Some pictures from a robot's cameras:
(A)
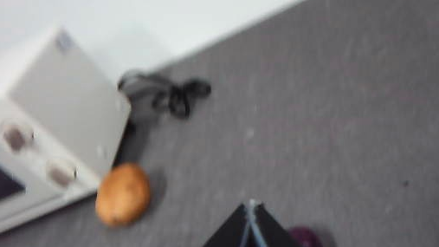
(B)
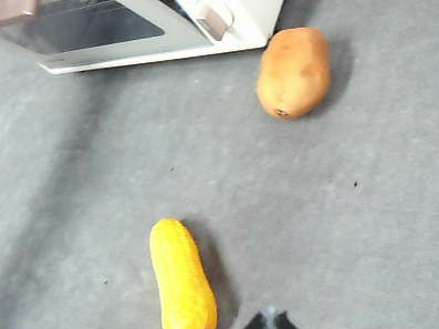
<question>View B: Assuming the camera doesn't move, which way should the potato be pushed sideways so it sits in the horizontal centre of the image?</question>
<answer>Left.</answer>
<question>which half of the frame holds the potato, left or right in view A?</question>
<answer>Left.</answer>
